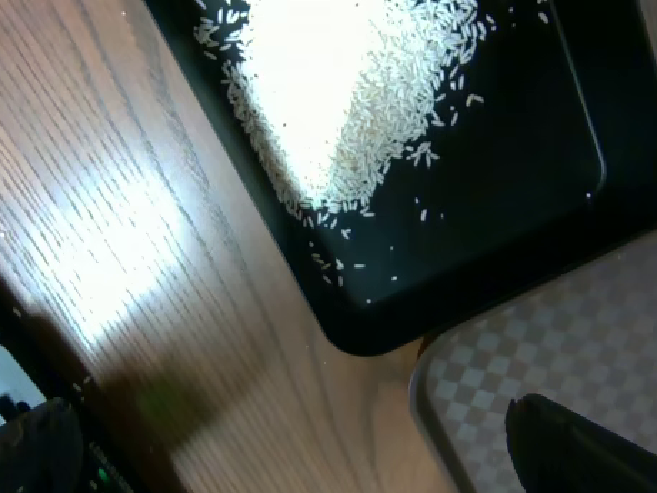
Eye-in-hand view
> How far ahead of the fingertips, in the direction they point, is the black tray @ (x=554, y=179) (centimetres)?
Around 17.5 centimetres to go.
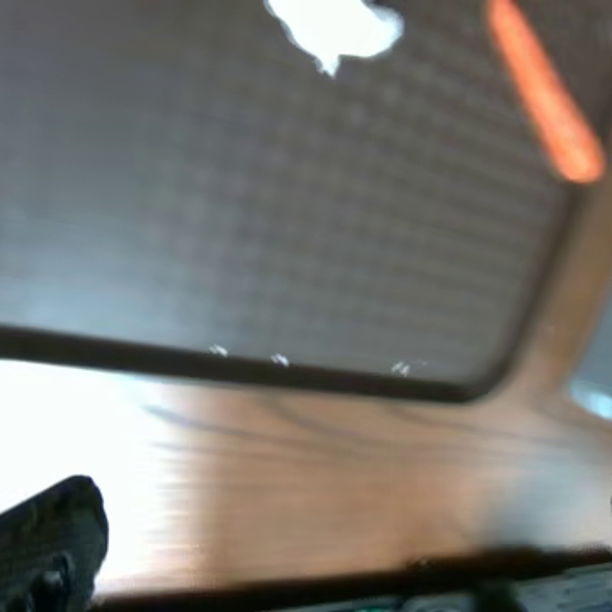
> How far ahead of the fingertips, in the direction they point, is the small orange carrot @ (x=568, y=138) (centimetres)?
Around 29.4 centimetres to go.
